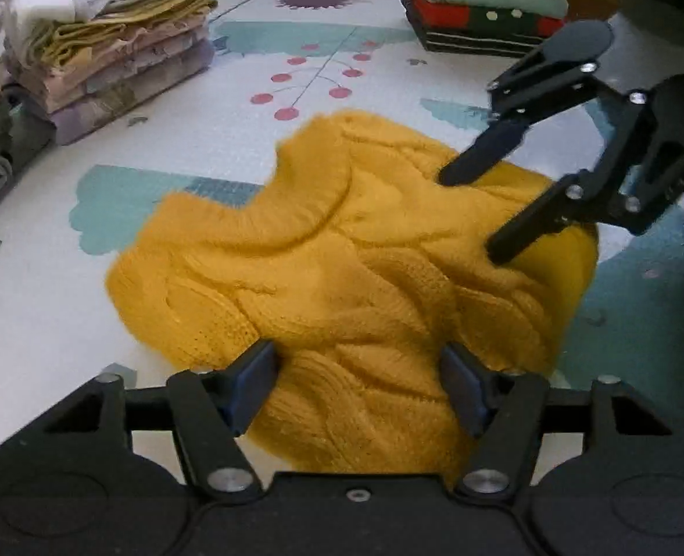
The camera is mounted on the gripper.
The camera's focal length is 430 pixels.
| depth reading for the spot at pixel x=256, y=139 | 35 centimetres |
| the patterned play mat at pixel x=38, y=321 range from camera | 22 centimetres |
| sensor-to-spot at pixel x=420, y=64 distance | 46 centimetres |
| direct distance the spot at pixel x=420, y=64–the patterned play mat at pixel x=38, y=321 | 47 centimetres |
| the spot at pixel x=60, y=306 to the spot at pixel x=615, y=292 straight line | 35 centimetres |
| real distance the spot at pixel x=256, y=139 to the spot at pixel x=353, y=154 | 15 centimetres |
